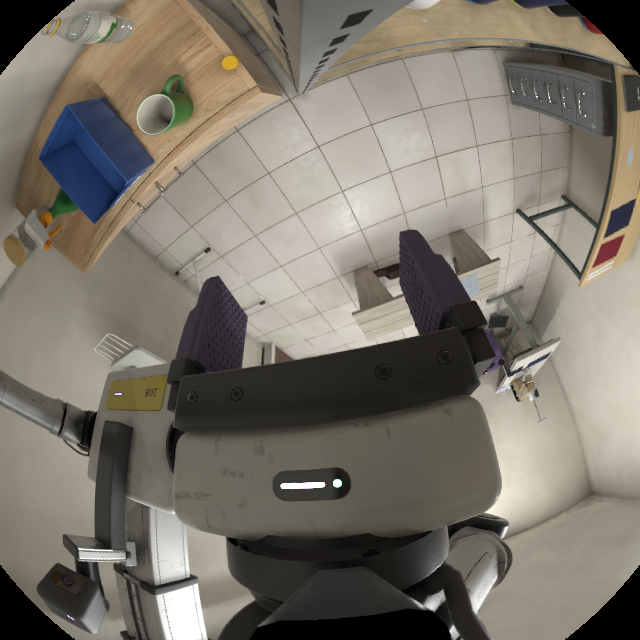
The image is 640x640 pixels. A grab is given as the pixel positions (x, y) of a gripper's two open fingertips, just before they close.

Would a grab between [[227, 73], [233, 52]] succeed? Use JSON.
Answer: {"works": true}

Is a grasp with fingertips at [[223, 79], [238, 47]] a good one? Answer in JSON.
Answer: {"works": true}

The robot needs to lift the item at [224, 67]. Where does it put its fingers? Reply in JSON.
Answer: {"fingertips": [[222, 74], [239, 51]]}

